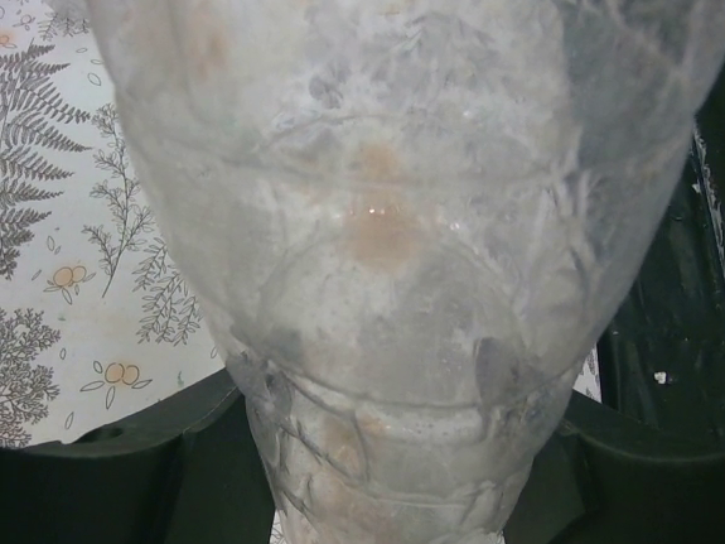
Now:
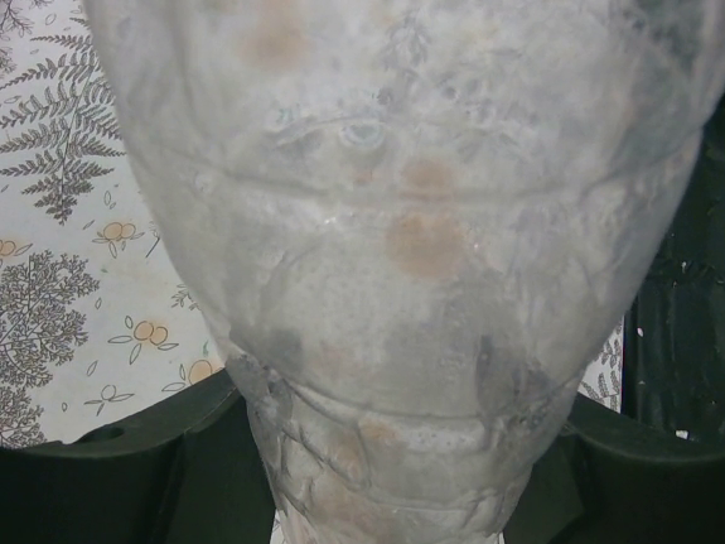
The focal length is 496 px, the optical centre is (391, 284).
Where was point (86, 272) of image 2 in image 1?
[44, 323]
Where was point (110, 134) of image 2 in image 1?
[40, 175]
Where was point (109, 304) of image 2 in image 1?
[74, 353]
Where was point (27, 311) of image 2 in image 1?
out of view
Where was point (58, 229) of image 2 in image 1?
[6, 284]
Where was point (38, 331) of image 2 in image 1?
[7, 393]
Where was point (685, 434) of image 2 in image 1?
[663, 377]
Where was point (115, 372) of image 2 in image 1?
[94, 420]
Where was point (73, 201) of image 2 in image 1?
[16, 252]
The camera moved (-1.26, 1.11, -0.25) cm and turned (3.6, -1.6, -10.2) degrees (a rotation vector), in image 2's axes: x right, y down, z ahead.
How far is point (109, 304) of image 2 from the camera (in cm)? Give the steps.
Same point in image 1: (74, 353)
Lens distortion: small
With the camera's turn undone = (74, 353) rotated by (-3.6, 1.6, 10.2) degrees = (81, 328)
Parallax in x = 81 - 109 = -28 px
Pixels from centre = 81 - 391 = -310 px
Depth = (focal length * move right - pixels from centre * move ahead) / parallax = (496 * (-1.26) - (-310) * (-0.25)) / (-28) = (-624.96 - 77.5) / (-28) = -702.46 / (-28) = 25.1 cm
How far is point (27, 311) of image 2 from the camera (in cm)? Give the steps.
Same point in image 1: out of view, so can't triangulate
Depth by eye: about 23.9 cm
